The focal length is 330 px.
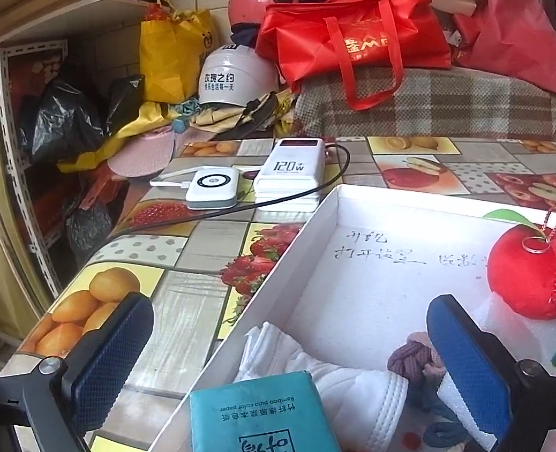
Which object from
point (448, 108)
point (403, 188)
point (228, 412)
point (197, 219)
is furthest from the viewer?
point (448, 108)

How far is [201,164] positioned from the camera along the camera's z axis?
48.6cm

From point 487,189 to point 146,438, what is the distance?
0.43 meters

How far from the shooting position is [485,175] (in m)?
0.40

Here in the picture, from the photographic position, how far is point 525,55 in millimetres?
499

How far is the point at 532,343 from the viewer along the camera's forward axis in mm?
126

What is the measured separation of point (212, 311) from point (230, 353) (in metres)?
0.08

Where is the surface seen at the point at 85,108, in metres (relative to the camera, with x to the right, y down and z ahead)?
(-0.499, -0.292, 0.706)

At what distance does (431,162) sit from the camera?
44.8cm

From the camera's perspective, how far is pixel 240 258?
0.28 meters

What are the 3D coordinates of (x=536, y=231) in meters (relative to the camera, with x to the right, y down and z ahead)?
(0.159, 0.006, 0.158)

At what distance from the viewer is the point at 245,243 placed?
30.3 cm

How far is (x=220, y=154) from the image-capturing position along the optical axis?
0.51m

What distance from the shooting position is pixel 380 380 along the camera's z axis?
0.13m

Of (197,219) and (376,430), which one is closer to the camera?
(376,430)

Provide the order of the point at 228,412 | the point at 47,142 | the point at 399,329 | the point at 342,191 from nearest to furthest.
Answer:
the point at 228,412, the point at 399,329, the point at 342,191, the point at 47,142

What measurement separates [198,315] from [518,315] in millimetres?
209

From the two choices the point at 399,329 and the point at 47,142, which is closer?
the point at 399,329

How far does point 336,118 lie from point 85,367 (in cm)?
67.8

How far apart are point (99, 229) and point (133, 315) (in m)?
0.83

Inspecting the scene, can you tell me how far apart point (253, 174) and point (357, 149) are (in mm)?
188

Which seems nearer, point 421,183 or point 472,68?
point 421,183

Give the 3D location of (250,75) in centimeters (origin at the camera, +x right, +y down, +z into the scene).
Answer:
(-6.8, -35.7, 72.7)
